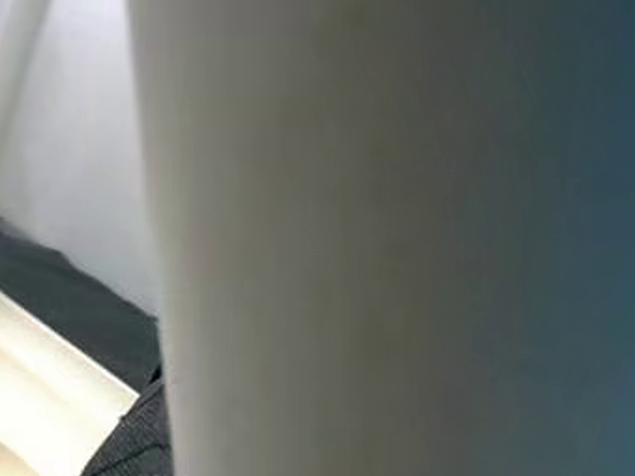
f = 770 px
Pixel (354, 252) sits 4.5 centimeters from the camera.
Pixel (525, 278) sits 4.5 centimeters from the camera.
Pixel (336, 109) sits 4.3 centimeters from the camera.
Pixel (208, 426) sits 5.6 centimeters from the camera.
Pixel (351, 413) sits 4.9 centimeters from the camera.
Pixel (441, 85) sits 4.1 centimeters from the camera.
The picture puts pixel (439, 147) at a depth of 4.2 centimeters.
